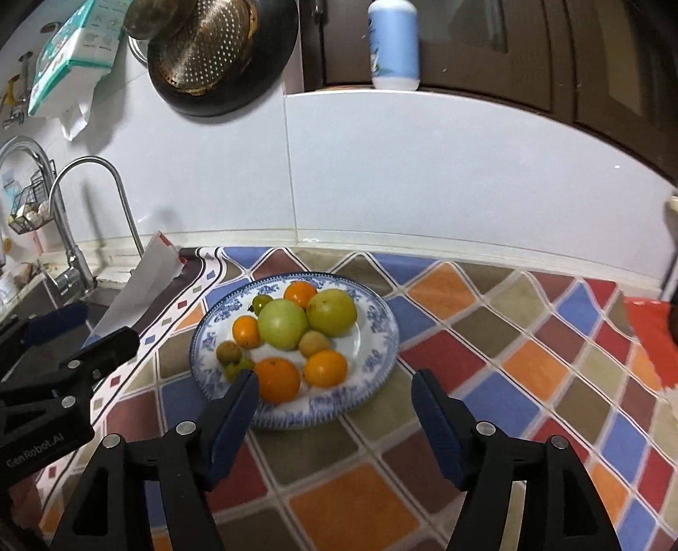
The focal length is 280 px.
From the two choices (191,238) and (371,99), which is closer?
(371,99)

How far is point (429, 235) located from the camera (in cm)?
34.7

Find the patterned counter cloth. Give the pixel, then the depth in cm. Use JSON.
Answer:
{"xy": [489, 329], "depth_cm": 28.2}

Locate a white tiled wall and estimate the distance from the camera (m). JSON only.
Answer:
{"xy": [422, 175], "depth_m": 0.309}

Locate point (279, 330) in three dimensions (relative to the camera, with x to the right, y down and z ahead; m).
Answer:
(-0.054, 0.050, 0.248)

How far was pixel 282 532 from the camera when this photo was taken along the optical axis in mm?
122

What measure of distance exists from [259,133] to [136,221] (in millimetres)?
312

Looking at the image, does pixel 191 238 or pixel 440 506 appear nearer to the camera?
pixel 440 506

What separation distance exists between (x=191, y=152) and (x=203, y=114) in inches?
2.63

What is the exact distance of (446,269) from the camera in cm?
32.7

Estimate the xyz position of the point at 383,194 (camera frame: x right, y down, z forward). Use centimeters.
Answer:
(5.5, -10.0, 33.2)

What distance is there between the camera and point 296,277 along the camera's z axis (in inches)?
14.28

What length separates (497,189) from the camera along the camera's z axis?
29.3cm

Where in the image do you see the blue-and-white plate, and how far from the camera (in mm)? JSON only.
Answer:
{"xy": [376, 343], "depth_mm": 263}

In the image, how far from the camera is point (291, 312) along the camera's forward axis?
254 mm

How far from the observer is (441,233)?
342mm

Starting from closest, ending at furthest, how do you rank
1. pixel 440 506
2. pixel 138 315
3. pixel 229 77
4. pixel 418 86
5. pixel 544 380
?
pixel 440 506 → pixel 544 380 → pixel 229 77 → pixel 418 86 → pixel 138 315

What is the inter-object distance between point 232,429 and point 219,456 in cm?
1.3

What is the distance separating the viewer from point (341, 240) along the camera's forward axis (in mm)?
369

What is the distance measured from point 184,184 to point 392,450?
43.4 centimetres
